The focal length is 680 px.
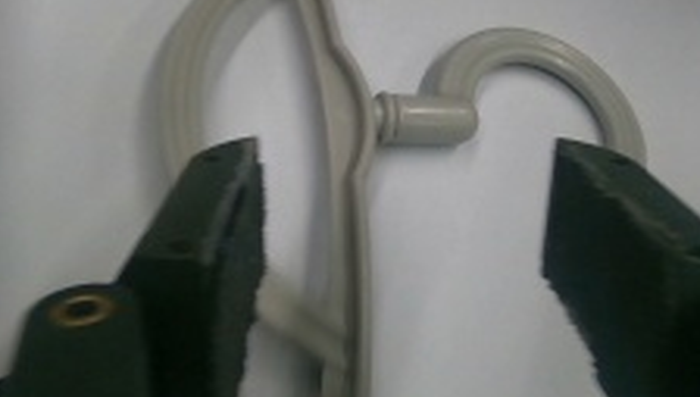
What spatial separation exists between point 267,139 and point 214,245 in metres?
0.10

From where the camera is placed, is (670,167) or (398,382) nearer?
(398,382)

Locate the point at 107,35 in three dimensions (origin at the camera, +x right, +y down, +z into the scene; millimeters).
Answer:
(-66, -44, 181)

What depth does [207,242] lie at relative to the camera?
77 millimetres

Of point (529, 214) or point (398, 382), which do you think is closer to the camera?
point (398, 382)

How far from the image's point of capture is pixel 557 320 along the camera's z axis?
174 millimetres

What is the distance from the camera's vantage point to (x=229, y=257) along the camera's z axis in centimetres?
8.1

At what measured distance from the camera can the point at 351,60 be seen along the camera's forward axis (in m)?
0.19

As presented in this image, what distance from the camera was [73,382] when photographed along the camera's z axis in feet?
0.20

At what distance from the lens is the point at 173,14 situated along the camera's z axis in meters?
0.19

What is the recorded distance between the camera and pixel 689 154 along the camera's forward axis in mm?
209

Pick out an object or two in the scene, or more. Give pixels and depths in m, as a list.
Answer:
- curved hook (529,48): 0.209 m

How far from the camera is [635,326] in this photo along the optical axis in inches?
3.14

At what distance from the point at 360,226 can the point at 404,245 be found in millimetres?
12

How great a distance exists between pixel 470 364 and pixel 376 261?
33mm

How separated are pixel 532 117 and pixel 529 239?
0.04 meters

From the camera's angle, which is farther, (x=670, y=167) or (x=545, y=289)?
(x=670, y=167)

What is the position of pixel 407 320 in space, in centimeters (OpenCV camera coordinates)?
(1.4, 2.9, 16.5)
